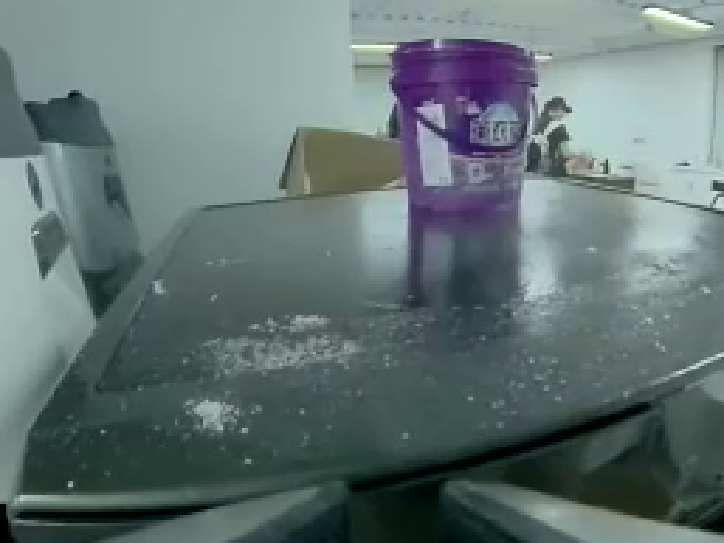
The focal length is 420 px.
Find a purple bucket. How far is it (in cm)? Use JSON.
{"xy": [466, 94], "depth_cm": 41.6}
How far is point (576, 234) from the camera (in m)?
0.355
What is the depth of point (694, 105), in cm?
471.3
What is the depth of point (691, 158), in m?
4.876
